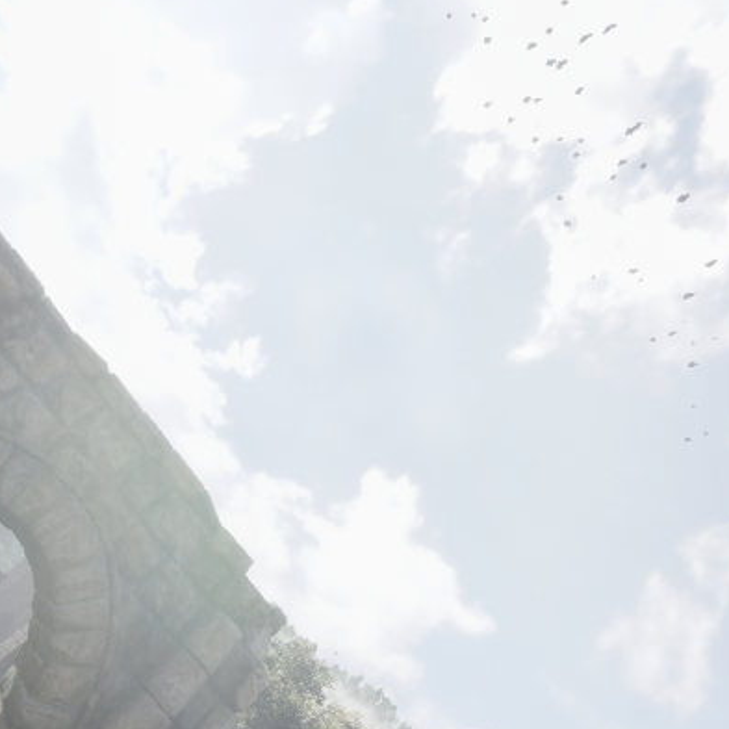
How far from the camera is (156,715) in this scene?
24.5ft

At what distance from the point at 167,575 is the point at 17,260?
15.7ft

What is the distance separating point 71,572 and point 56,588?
24 centimetres

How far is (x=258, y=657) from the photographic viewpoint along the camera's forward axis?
872cm

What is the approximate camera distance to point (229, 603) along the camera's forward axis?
28.1 ft

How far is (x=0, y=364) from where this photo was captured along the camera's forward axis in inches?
304

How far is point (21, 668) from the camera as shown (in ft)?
27.5

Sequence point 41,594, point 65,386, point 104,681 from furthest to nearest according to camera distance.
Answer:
point 41,594, point 65,386, point 104,681

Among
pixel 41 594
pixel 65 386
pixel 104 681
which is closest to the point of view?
pixel 104 681

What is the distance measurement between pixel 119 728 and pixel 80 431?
3671 mm

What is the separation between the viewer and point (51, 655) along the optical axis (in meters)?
7.24

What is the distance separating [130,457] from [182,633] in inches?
97.9

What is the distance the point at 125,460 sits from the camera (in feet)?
27.1

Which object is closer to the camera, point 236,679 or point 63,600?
point 63,600

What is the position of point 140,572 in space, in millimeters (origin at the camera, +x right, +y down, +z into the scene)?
(-3048, 2772, 8037)

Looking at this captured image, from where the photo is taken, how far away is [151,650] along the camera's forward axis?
311 inches

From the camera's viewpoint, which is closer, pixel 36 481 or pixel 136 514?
pixel 36 481

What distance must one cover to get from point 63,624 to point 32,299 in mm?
4272

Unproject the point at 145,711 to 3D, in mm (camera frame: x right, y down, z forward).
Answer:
(-2731, 4258, 7430)

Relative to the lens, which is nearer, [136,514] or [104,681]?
[104,681]

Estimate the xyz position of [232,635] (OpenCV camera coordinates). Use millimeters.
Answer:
(-1841, 3690, 8223)

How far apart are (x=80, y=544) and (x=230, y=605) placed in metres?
2.26

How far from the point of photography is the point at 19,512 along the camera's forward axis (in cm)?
741
